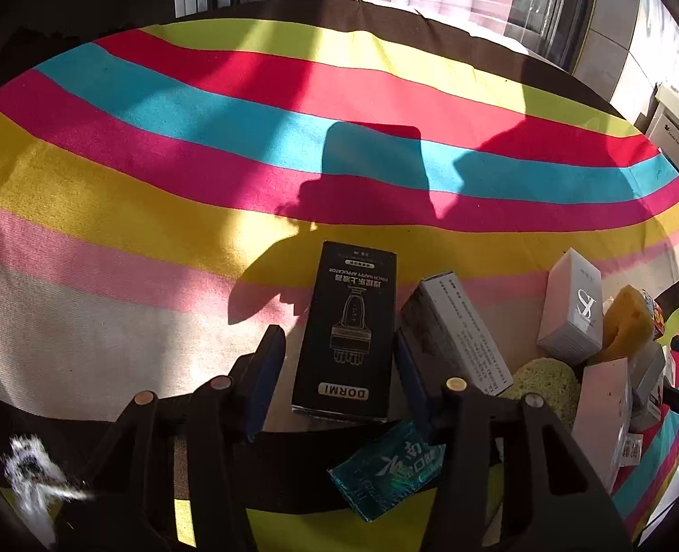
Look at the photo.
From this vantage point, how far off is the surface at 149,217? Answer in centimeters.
It's 11 cm away.
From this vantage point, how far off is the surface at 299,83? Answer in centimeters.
It's 19 cm away.
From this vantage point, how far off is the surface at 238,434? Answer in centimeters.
It's 6 cm away.
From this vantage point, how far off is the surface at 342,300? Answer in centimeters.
It's 12 cm away.
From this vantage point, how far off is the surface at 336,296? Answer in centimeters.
It's 12 cm away.
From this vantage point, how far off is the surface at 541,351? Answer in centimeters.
It's 14 cm away.
